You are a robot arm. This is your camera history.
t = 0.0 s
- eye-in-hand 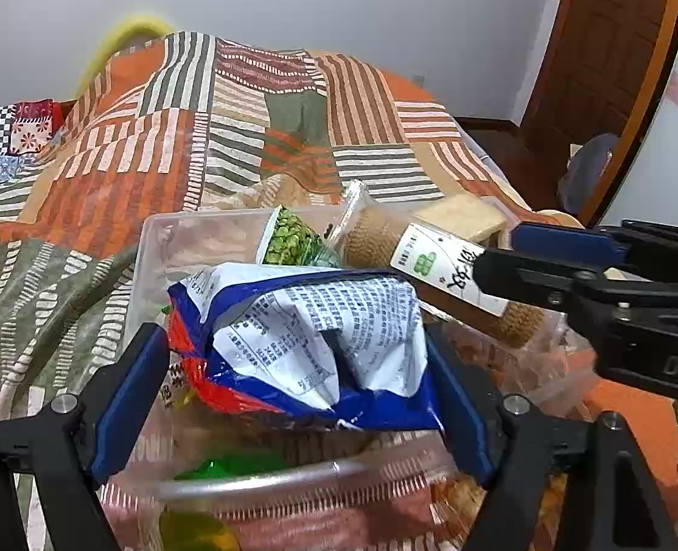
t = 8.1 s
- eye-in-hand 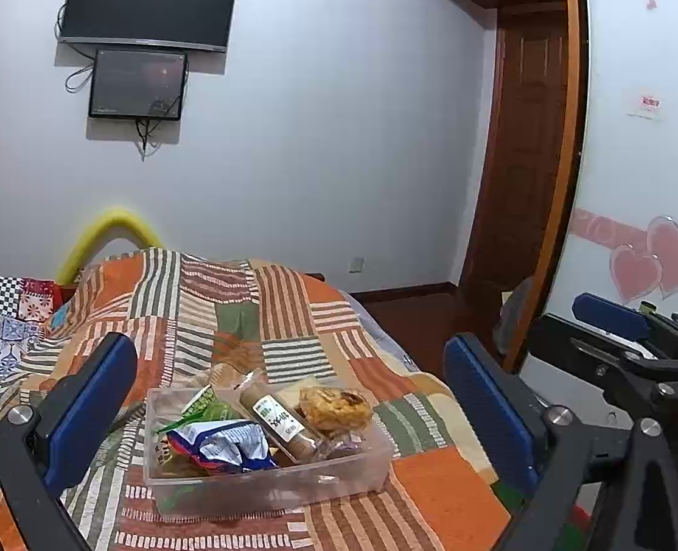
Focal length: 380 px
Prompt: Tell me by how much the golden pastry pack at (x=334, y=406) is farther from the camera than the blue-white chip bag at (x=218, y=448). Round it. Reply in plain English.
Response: By about 9 cm.

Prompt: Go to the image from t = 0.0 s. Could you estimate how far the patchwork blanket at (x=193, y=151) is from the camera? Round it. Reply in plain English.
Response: It's 39 cm away.

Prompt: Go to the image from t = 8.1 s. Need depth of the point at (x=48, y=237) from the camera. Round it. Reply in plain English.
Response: The camera is 127 cm from the point at (x=48, y=237).

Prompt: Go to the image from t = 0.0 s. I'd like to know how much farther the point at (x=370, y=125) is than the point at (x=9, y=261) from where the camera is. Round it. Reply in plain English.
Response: 36 cm behind.

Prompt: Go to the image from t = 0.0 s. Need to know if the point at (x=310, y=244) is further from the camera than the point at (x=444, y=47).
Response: no

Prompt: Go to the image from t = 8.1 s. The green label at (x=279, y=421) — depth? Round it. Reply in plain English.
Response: Roughly 38 cm.

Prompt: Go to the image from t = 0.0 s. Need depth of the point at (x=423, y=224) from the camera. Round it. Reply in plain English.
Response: The point at (x=423, y=224) sits about 18 cm away.

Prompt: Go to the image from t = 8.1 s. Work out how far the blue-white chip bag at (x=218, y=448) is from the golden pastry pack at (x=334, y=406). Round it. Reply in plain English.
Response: Just about 14 cm.

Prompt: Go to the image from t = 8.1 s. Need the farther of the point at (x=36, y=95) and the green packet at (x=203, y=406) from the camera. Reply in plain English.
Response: I think the point at (x=36, y=95).

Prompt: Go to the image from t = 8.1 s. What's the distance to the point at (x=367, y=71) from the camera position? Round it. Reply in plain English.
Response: About 172 cm.

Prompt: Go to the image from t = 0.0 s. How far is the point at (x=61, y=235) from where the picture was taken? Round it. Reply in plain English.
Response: It's about 23 cm away.

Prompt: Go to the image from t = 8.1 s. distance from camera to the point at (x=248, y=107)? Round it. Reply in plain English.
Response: I'd say 151 cm.

